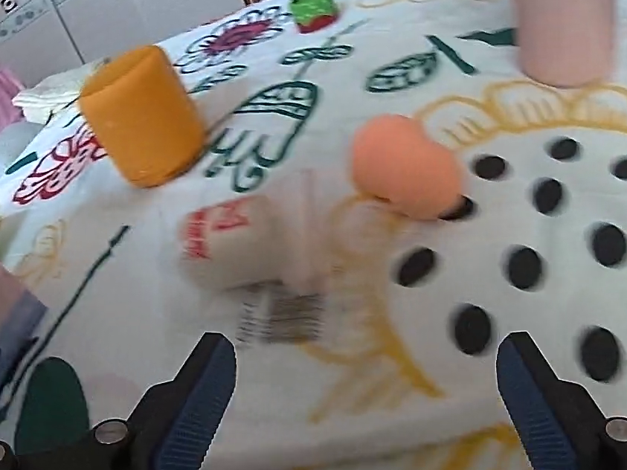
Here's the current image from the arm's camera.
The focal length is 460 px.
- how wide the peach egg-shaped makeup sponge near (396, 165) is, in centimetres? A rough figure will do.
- 3cm.
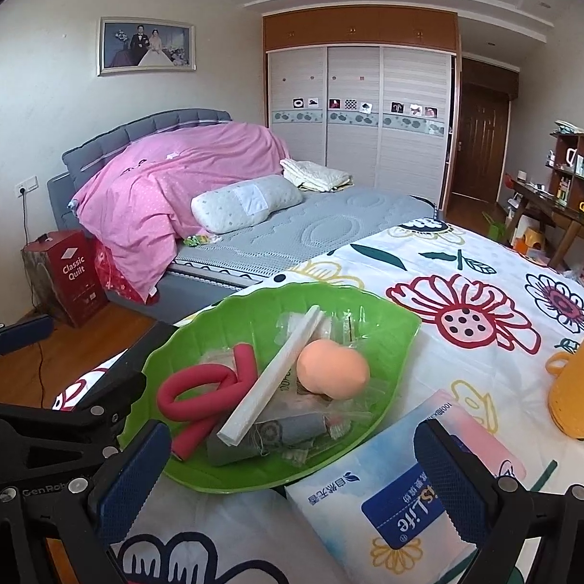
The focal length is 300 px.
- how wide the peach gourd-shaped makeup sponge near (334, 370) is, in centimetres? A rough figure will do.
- 3cm.
